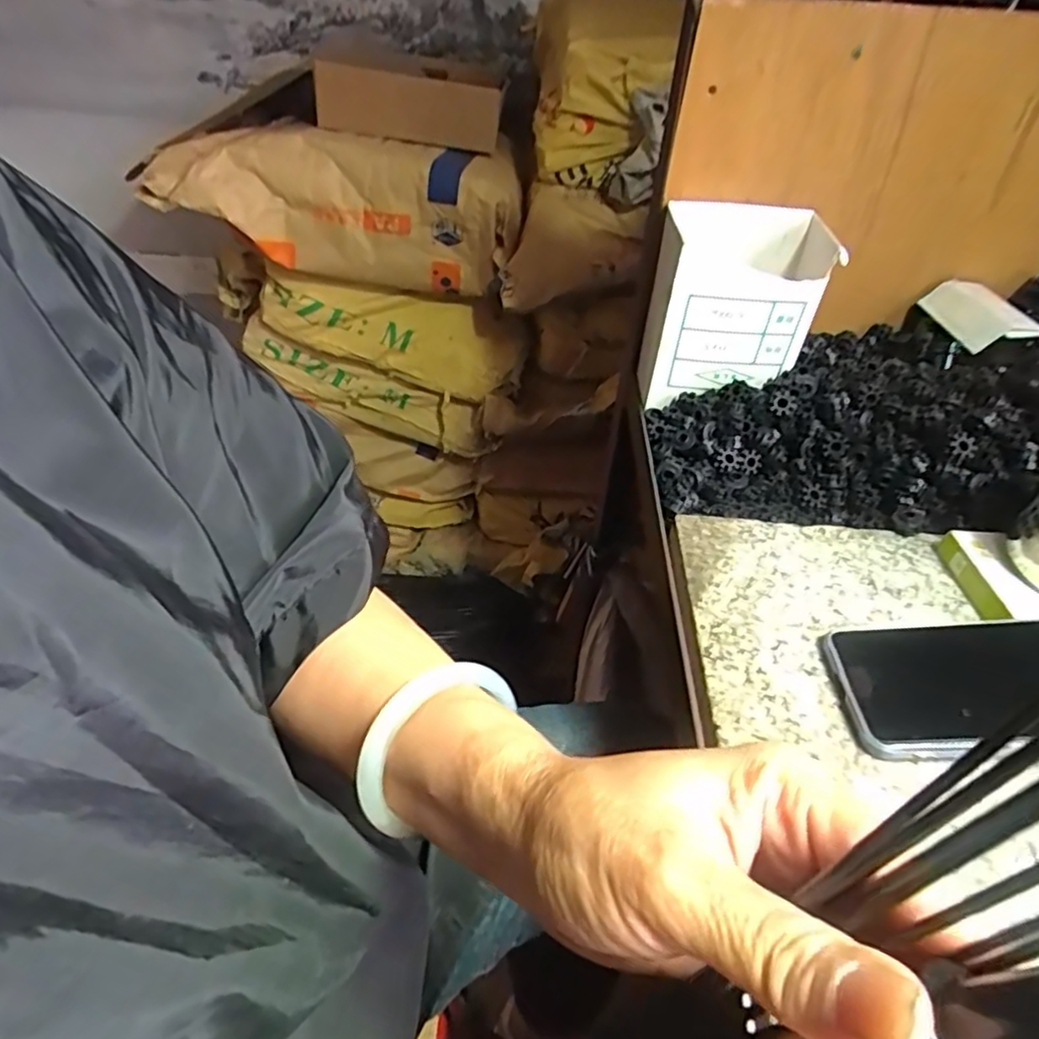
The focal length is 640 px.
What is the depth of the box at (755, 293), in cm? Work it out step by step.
Endpoints: (656, 263), (847, 263)
Real size ~ 15.7 cm
Size in the image = 847 - 656 = 191 px
Distance from the camera = focal length * real size / size in the image = 640 * 15.7 / 191 = 52.6 cm
